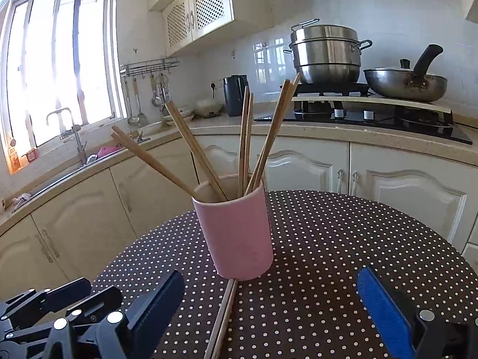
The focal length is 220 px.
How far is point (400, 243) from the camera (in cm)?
28.5
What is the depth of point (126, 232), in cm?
89.0
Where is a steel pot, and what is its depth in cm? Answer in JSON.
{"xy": [327, 53], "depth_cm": 65.3}
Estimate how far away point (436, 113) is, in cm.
59.5
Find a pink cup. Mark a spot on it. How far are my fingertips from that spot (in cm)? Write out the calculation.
Where the fingertips would meet: pixel (273, 268), depth ~ 12.9 cm
Pink cup: pixel (234, 226), depth ~ 22.7 cm
Ahead = object depth - fingertip depth = 22.7 - 12.9 = 9.8 cm
Right of the fingertips ~ -3.9 cm
Down from the fingertips ~ -1.6 cm
Distance = sqrt(ahead**2 + right**2 + down**2) = sqrt(9.8**2 + (-3.9)**2 + (-1.6)**2) = 10.7 cm
